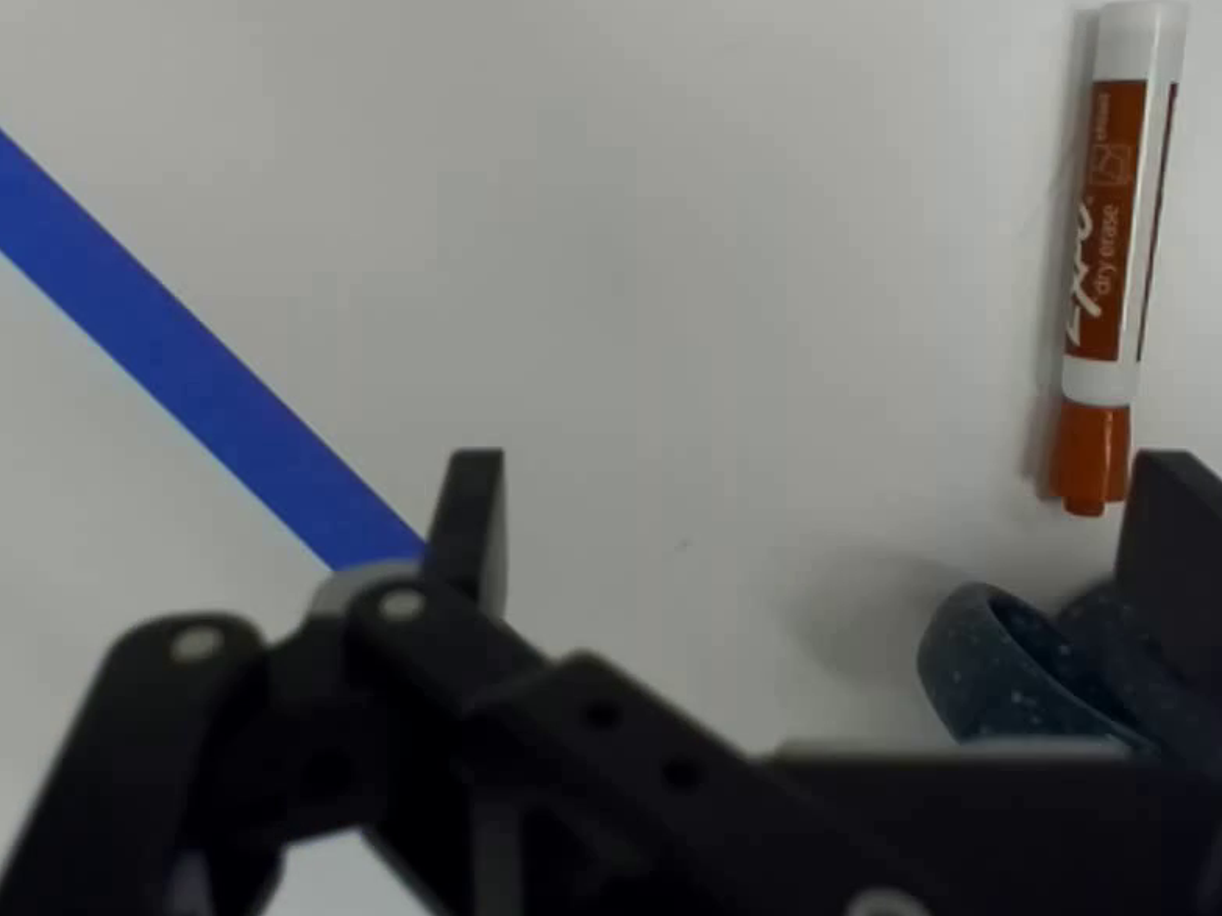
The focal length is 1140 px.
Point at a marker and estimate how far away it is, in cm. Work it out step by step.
Position in the image: (1138, 49)
Endpoints: (1079, 513), (1144, 2)
Span in pixels = √((1144 - 1079)² + (513 - 2)²) = 515 px
Actual span ≈ 12.4 cm
Depth = focal length × actual span / span in pixels = 1140 × 12.4 / 515 = 27.4 cm
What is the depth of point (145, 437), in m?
0.30
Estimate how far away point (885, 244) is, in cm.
28.1
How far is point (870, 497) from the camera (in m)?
0.29
